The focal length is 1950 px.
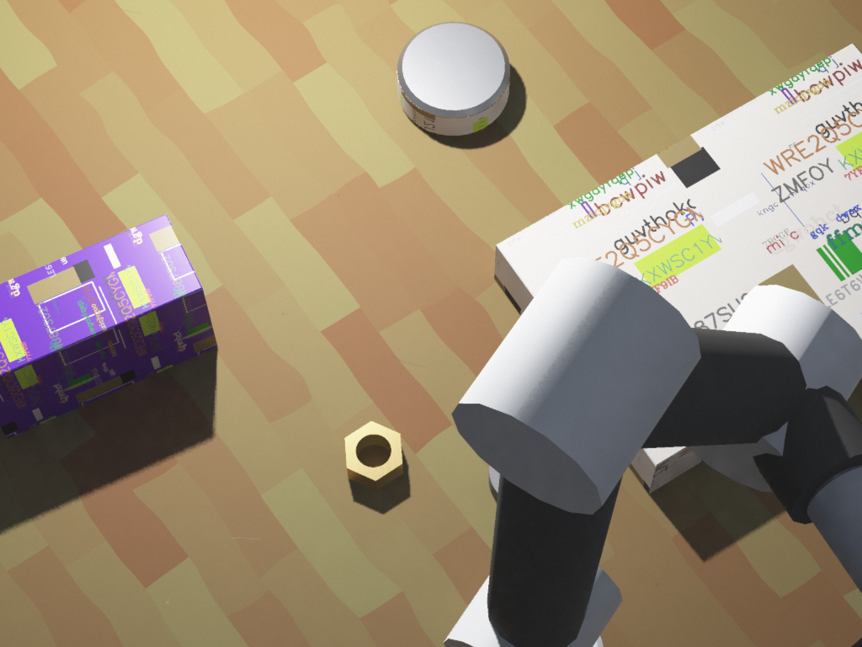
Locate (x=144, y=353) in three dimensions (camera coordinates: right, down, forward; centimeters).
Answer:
(-20.0, 2.1, 135.9)

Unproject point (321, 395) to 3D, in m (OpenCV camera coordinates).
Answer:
(-0.078, 0.051, 1.387)

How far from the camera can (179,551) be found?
1338mm

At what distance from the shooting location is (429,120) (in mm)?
1458

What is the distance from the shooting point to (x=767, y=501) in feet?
4.431

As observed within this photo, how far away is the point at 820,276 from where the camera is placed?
4.471 feet

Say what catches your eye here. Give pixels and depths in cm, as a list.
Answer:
- nut (368, 439): 135.9 cm

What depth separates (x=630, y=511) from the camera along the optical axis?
1348mm

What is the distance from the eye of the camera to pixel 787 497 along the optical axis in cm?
101.4

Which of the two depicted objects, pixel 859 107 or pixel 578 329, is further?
pixel 859 107

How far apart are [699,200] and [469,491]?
0.869ft

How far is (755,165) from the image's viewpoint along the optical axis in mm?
1401

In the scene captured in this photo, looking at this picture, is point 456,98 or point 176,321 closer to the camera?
point 176,321

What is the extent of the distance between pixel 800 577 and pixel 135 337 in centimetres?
48.2

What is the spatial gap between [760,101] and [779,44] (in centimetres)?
10.5

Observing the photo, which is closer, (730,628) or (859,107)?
(730,628)

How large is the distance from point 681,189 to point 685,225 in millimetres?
29

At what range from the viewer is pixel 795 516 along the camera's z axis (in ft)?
3.356
